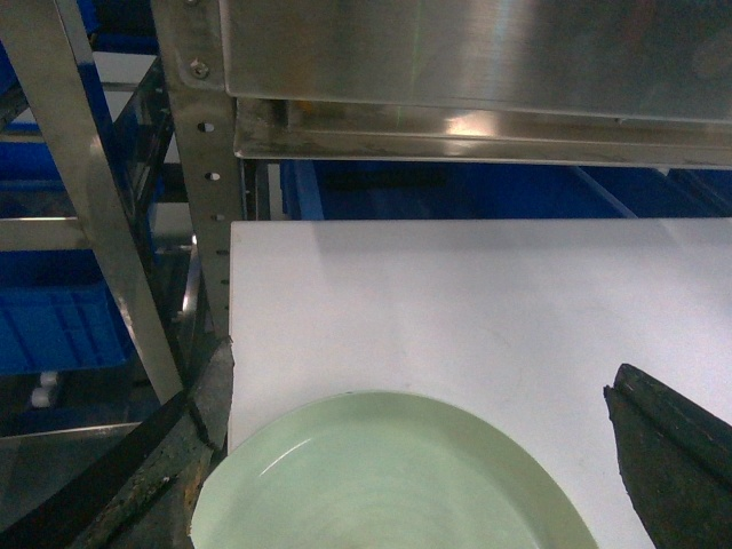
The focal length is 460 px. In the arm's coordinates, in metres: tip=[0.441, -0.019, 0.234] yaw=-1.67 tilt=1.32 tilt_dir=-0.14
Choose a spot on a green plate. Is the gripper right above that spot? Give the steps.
Green plate: pixel (378, 480)
Spot straight below the gripper: below the picture
Error right in the picture ≈ 0.009 m
Error up in the picture ≈ 0.036 m
Picture right, in the arm's axes = (cos(yaw), sin(yaw)) = (cos(-1.67), sin(-1.67)) = (-0.099, -0.995)
Picture up, in the arm's axes = (-sin(yaw), cos(yaw)) = (0.995, -0.099)
Move = error right × picture right + error up × picture up = 0.009 × (-0.099, -0.995) + 0.036 × (0.995, -0.099) = (0.035, -0.013) m
Goal = tip + move = (0.441, -0.019) + (0.035, -0.013) = (0.476, -0.032) m
Length of the move = √(0.035² + (-0.013)²) = 0.037 m
Lined up (within 0.02 m)? 0.037 ≥ 0.02, so no
